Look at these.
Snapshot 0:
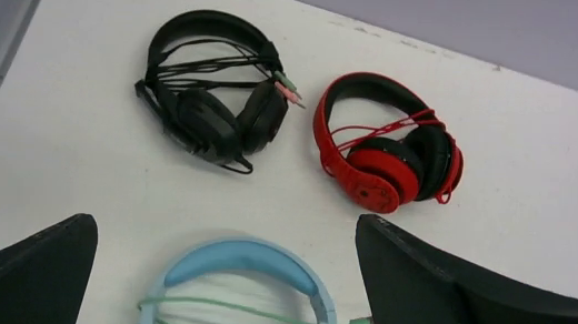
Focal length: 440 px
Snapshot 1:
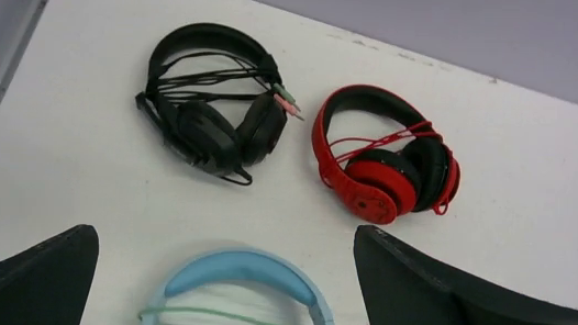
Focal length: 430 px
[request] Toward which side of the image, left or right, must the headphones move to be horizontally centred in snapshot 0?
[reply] left
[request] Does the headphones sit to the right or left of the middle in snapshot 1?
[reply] right
